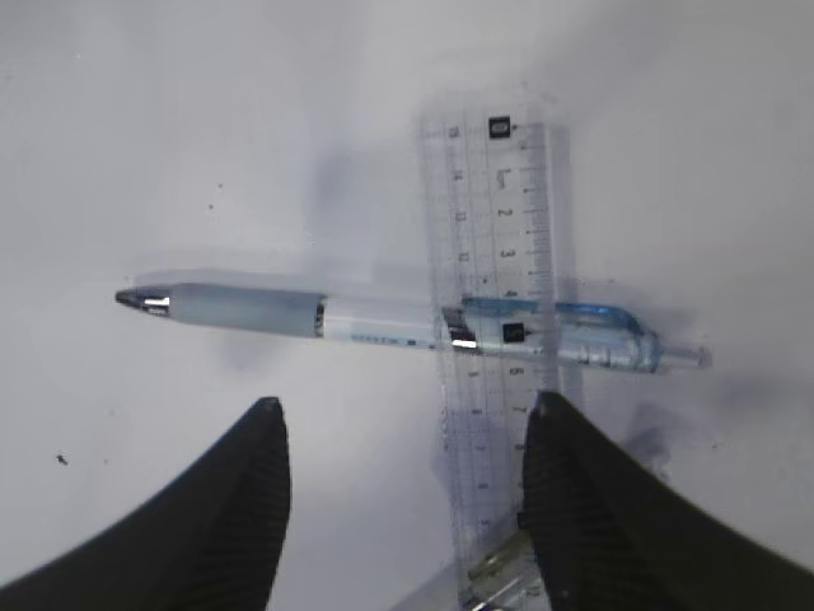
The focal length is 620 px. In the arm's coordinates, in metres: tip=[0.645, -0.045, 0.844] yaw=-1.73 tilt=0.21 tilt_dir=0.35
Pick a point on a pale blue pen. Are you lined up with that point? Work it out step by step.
Pale blue pen: at (382, 317)
Where the gripper would land: (416, 341)
Offset right in the picture ≈ -0.009 m
Offset up in the picture ≈ 0.006 m
Picture right, in the arm's axes = (cos(yaw), sin(yaw)) = (cos(-1.73), sin(-1.73)) = (-0.159, -0.987)
Picture up, in the arm's axes = (-sin(yaw), cos(yaw)) = (0.987, -0.159)
Move = offset right × picture right + offset up × picture up = -0.009 × (-0.159, -0.987) + 0.006 × (0.987, -0.159) = (0.007, 0.008) m
Goal = tip + move = (0.645, -0.045) + (0.007, 0.008) = (0.652, -0.037) m
Distance to move = √(0.007² + 0.008²) = 0.011 m
Lined up (within 0.02 m)? 0.011 < 0.02, so yes
